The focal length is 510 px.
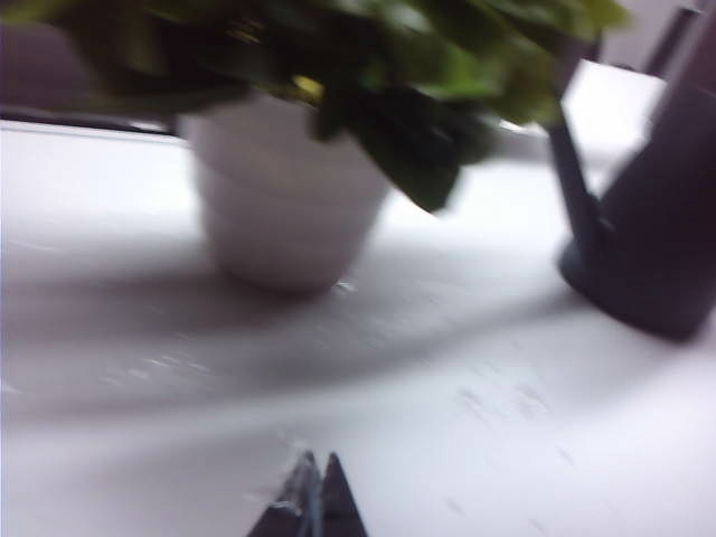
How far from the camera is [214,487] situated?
0.226 m

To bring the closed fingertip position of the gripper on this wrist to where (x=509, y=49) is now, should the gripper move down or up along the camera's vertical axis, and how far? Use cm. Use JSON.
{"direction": "up", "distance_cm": 10.9}

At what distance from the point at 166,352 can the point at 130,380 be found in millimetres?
25

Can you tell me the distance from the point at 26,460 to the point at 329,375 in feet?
0.486

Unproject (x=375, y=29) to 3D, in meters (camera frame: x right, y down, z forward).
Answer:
(0.002, -0.076, 0.162)

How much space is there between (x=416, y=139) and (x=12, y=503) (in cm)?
21.6

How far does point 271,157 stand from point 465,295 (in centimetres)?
20.1

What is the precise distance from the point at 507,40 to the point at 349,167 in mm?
124

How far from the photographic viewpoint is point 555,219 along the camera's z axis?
567 mm

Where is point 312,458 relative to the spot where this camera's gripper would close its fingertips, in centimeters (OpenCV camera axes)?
(-1.8, 5.5, 15.5)

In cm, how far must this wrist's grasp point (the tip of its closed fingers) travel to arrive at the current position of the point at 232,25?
13.5

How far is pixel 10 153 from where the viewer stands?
0.394m

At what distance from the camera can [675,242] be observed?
39.4cm

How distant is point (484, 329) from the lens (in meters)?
0.371

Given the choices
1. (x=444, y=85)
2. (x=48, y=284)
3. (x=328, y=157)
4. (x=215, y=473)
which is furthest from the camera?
(x=48, y=284)

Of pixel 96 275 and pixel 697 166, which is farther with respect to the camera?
pixel 697 166

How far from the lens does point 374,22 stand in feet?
0.524

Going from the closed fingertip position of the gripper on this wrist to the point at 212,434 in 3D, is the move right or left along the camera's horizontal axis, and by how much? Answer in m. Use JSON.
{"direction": "left", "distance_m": 0.066}

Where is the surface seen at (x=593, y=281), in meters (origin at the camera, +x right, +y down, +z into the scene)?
(0.194, 0.010, 0.438)

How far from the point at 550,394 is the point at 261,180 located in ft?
0.747

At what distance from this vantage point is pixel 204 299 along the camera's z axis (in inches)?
12.63

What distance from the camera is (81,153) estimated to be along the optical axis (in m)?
0.421

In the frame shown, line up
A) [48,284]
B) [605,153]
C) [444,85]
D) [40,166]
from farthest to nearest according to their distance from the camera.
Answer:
[605,153], [40,166], [48,284], [444,85]

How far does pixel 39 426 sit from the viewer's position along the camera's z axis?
22.7cm

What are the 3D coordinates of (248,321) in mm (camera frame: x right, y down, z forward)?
(-74, 32, 315)

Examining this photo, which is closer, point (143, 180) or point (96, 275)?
point (96, 275)

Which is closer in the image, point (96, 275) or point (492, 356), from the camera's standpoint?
point (96, 275)
